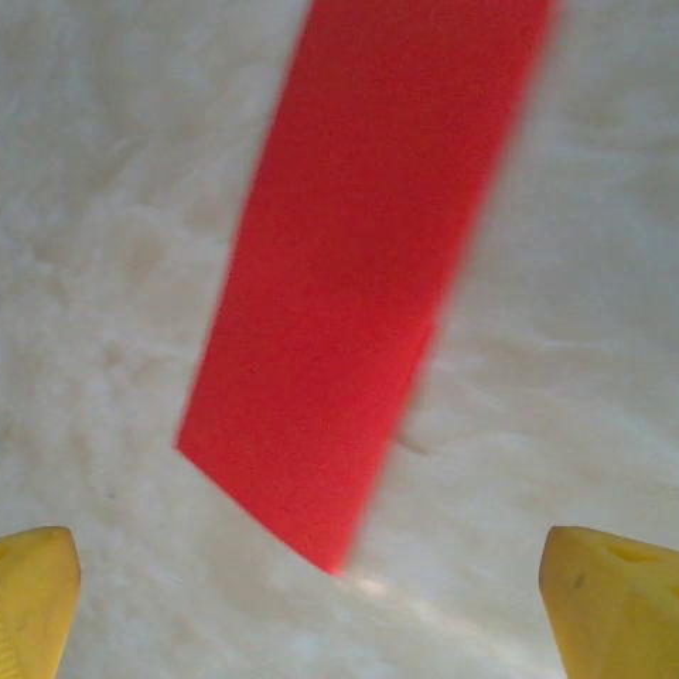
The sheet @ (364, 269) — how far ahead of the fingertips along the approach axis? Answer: Looks like 11.9cm.
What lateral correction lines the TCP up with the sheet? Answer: 2.0cm right, approximately.
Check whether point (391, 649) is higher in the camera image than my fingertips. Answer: No.
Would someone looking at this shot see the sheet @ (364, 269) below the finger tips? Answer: No.
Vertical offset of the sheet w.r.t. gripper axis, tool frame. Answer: The sheet is 1.1cm up.
